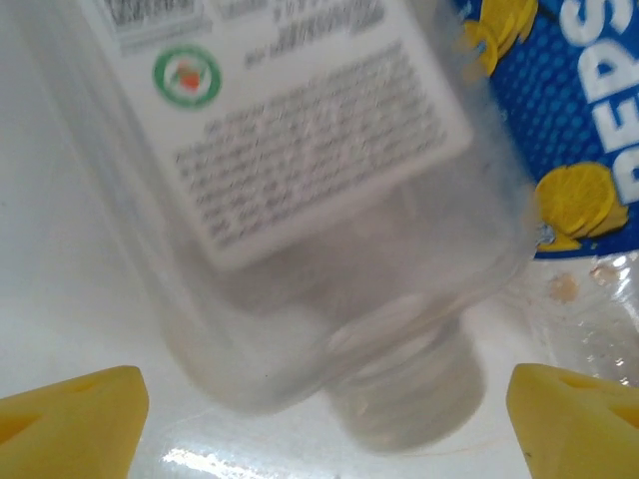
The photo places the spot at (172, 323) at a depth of thirteen centimetres.
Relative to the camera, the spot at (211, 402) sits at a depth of thirteen centimetres.
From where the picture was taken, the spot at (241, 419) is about thirteen centimetres away.
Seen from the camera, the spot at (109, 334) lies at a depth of thirteen centimetres.
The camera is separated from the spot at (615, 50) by eight centimetres.
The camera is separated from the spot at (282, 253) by nine centimetres.
